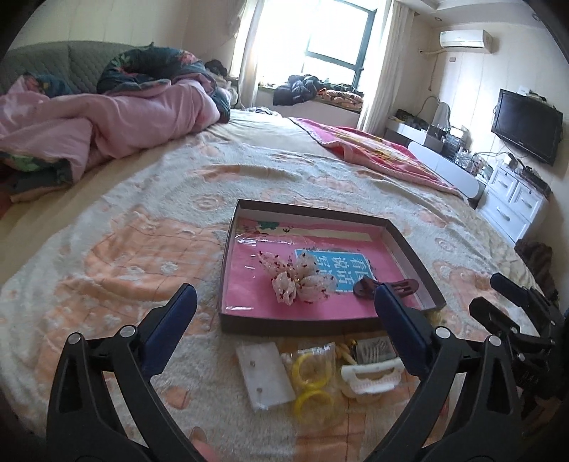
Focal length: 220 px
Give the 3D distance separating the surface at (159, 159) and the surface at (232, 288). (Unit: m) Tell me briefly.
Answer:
Best guess: 0.474 meters.
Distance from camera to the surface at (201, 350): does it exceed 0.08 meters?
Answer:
yes
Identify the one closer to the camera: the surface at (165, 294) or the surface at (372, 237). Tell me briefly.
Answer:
It looks like the surface at (165, 294) is nearer.
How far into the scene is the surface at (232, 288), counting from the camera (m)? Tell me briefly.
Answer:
Maybe 0.253 meters.
